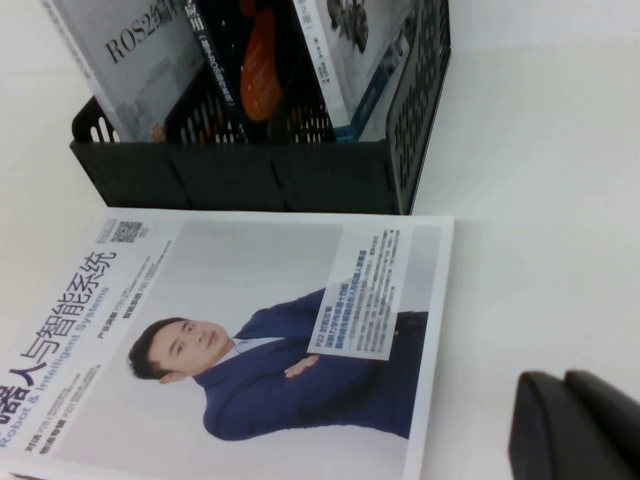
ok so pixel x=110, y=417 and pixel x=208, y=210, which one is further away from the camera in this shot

It's pixel x=208, y=210.

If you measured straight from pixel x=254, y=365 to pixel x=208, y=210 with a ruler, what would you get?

About 156 mm, straight-line.

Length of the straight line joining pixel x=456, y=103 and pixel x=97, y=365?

~370 mm

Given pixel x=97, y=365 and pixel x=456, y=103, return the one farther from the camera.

Pixel x=456, y=103 is the more distant one.

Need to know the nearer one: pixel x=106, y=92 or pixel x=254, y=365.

Pixel x=254, y=365 sits closer.

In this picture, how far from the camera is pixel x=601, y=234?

The depth is 412 mm.

